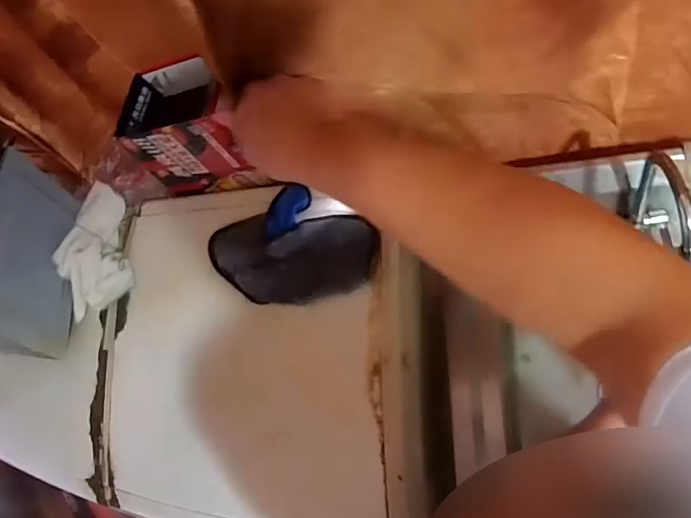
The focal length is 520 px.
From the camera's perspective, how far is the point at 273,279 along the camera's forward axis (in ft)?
2.672

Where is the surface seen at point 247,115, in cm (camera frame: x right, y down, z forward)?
(-9.0, -11.9, 43.8)

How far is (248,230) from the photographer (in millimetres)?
860

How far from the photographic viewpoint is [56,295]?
3.023 feet

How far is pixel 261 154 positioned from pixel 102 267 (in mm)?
692

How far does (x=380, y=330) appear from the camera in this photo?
73.3cm

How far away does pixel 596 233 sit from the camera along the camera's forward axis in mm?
253

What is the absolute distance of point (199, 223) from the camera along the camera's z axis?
949 millimetres

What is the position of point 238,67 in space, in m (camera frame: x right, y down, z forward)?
(-0.100, -0.159, 0.428)

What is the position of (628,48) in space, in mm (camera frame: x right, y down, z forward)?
(347, -261, 538)

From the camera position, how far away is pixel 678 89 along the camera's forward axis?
0.596 m

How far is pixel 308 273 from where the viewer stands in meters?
0.784

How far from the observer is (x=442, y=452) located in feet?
2.472
